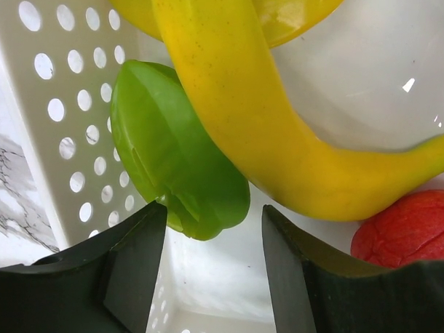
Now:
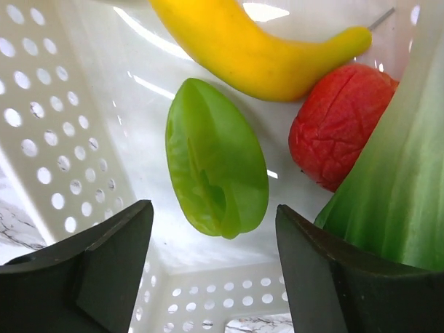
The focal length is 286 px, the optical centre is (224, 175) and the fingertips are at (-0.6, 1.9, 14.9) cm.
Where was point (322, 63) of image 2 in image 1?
[409, 181]
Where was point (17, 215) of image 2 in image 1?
[42, 217]
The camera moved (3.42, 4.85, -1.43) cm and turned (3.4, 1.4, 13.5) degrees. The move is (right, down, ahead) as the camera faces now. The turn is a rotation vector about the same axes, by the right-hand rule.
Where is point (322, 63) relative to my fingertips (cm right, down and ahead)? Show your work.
In image 1: (409, 181)
Lens distortion: small
Corrected for the turn = (409, 181) rotated by (-3.4, -1.4, -13.5) degrees = (397, 156)
Parallax in y = 156 - 63 = 93 px
Pixels from centre = 156 - 175 = -19 px
Depth = (focal length × move down - pixels from centre × move ahead) / parallax = (286 × 4.85 - (-19) × (-1.43)) / 93 = (1387.1 - 27.17) / 93 = 1359.93 / 93 = 14.6 cm
Right of the camera = (x - centre x) × depth / focal length = (322 - 224) × 14.6 / 286 = 5.0 cm
Down from the camera = (y - centre y) × depth / focal length = (63 - 175) × 14.6 / 286 = -5.7 cm
Offset = (right, down, depth) - fingertips = (5.0, -5.7, 14.6) - (-0.6, 1.9, 14.9) = (5.6, -7.6, -0.3) cm
Is that point where the fingertips would close? no
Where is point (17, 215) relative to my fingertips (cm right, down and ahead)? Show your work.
In image 1: (42, 217)
Lens distortion: small
Corrected for the turn = (42, 217) rotated by (-3.4, -1.4, -13.5) degrees = (47, 279)
Parallax in y = 279 - 215 = 64 px
Pixels from centre = 279 - 175 = 104 px
Depth = (focal length × move down - pixels from centre × move ahead) / parallax = (286 × 4.85 - 104 × (-1.43)) / 64 = (1387.1 - (-148.72)) / 64 = 1535.82 / 64 = 24.0 cm
Right of the camera ≈ -17.5 cm
Down from the camera ≈ 3.4 cm
Offset = (right, down, depth) - fingertips = (-17.5, 3.4, 24.0) - (-0.6, 1.9, 14.9) = (-16.9, 1.5, 9.1) cm
Is that point where the fingertips would close? no
